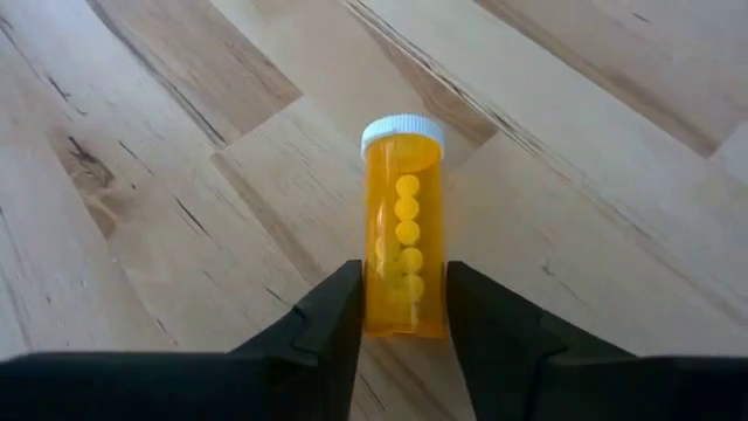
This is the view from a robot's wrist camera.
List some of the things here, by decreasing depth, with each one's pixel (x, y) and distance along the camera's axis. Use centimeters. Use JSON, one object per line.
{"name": "yellow pill", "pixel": [408, 185], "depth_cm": 10.3}
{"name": "yellow pill", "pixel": [407, 208], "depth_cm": 10.1}
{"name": "yellow pill", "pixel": [407, 233], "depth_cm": 9.9}
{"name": "yellow pill", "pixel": [411, 259], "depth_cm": 9.8}
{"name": "orange pill bottle", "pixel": [403, 274], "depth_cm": 9.7}
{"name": "yellow pill", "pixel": [414, 283], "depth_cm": 9.6}

